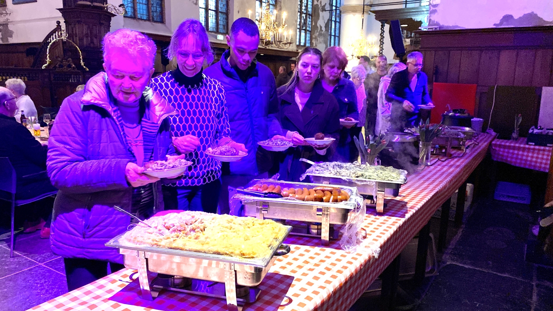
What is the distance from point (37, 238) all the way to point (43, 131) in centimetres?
176

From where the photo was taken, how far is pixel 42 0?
9523 millimetres

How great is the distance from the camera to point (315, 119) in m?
2.80

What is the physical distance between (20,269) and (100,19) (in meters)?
6.76

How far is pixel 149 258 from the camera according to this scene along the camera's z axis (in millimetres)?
1184

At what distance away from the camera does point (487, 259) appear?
3.48 m

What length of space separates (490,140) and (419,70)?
1.39m

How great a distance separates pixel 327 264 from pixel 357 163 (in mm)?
1052

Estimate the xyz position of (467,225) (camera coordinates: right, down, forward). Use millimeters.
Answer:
(2185, 797, 4281)

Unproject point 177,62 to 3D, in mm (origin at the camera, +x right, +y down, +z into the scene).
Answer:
(-538, -504, 2027)

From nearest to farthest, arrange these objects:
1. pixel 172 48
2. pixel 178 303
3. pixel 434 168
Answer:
1. pixel 178 303
2. pixel 172 48
3. pixel 434 168

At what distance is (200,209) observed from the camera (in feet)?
6.89

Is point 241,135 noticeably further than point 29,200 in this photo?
No

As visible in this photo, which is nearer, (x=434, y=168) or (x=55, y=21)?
(x=434, y=168)

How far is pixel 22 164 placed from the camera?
11.5 feet

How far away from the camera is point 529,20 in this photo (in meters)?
5.80

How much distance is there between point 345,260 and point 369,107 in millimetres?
5608

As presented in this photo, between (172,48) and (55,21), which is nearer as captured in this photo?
(172,48)

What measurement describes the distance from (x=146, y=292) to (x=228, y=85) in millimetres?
1524

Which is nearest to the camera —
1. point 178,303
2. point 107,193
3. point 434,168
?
point 178,303

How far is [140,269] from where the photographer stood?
119 cm

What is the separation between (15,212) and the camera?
393 cm

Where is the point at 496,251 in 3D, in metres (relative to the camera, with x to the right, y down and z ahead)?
(2.14, 0.94, 3.65)
